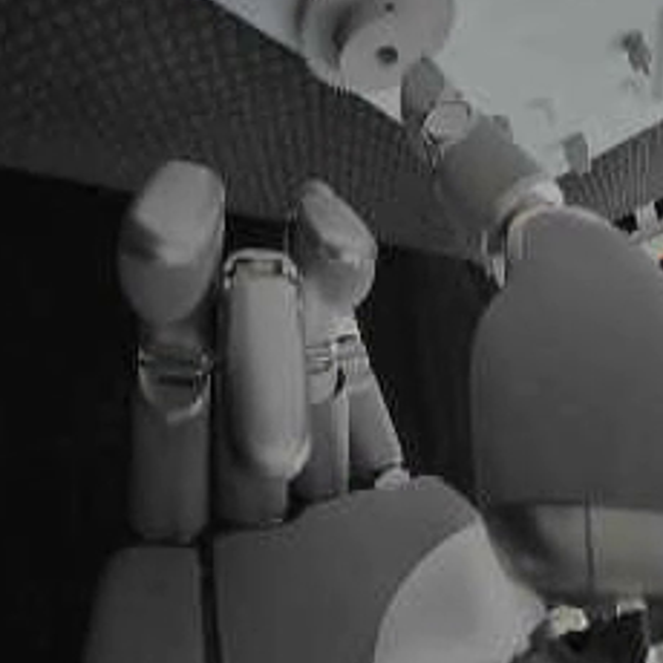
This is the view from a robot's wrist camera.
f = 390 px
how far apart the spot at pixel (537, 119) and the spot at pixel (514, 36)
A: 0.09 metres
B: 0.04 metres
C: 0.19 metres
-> A
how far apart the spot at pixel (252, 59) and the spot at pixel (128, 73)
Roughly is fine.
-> 0.05 metres
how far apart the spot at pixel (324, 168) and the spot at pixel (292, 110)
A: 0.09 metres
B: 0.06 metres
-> B
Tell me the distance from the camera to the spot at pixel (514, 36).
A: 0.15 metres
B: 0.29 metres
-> A
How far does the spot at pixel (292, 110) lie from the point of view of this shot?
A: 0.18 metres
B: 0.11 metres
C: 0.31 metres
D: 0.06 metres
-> A
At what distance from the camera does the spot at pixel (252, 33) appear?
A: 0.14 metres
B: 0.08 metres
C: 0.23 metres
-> A
